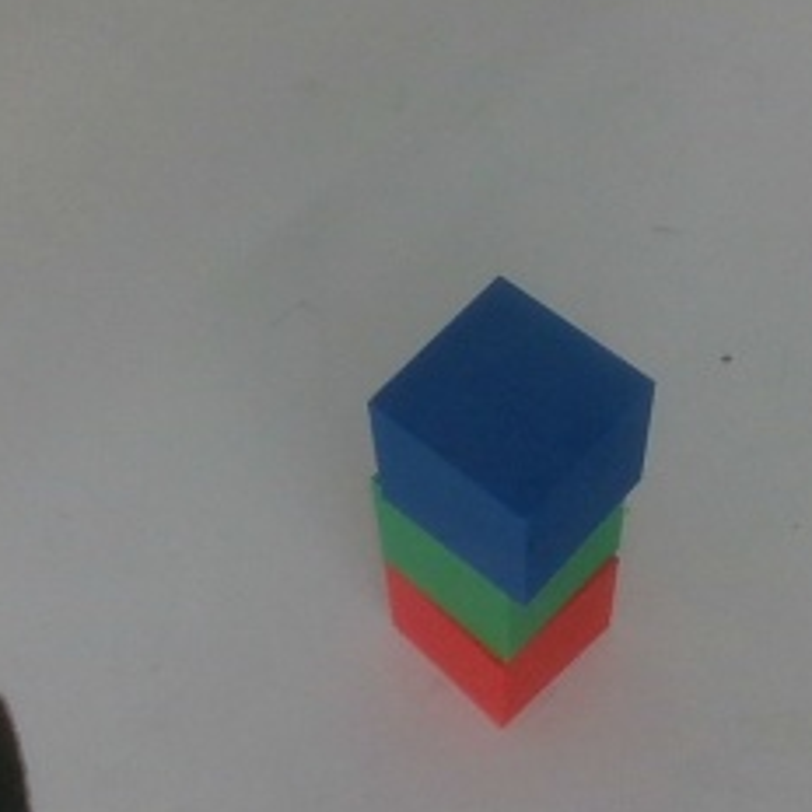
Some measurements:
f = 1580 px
- the blue cube at (516, 407) span across: 62 millimetres.
- distance camera to the blue cube at (516, 407): 378 millimetres.
